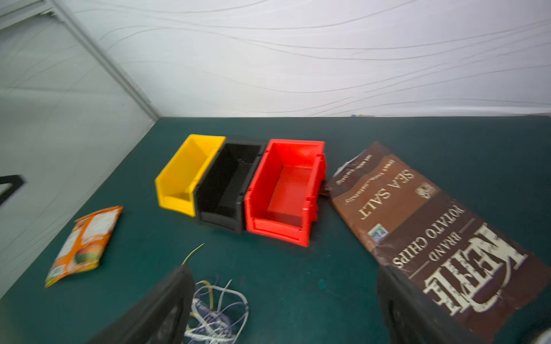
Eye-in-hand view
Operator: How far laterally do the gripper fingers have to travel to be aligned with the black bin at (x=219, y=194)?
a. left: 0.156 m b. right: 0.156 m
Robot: a
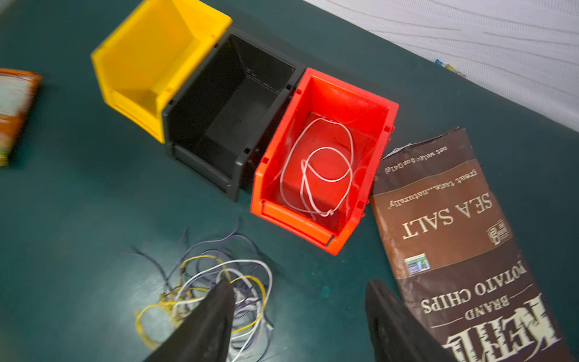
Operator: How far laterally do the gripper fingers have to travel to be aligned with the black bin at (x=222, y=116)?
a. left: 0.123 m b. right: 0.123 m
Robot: a
